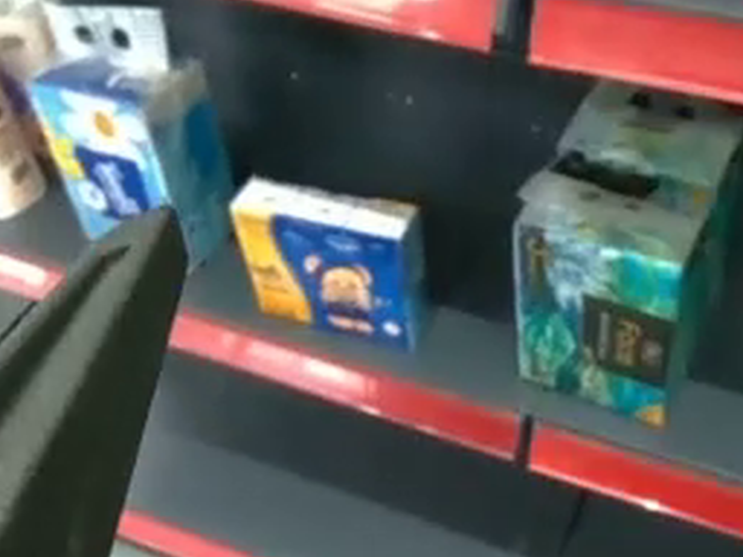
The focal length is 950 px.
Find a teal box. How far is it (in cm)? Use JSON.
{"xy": [126, 120], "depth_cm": 80.6}
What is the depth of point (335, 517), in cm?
112.0
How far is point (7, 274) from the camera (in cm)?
94.3
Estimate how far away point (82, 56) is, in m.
0.83
